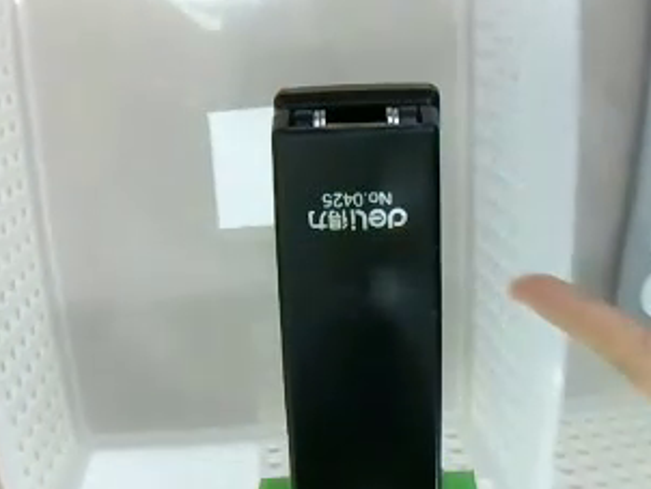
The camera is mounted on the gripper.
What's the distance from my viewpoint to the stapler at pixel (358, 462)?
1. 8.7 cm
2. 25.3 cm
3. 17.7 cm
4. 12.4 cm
4
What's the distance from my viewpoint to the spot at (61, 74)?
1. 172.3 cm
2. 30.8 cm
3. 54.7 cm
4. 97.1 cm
2
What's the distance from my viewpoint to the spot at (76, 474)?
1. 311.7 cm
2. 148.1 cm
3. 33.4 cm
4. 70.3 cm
3
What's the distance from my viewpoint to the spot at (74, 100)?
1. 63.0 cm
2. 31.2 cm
2
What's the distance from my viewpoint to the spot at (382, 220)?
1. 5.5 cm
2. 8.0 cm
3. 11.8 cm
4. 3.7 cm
3
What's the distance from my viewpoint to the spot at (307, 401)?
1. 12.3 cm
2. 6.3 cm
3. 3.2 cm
1
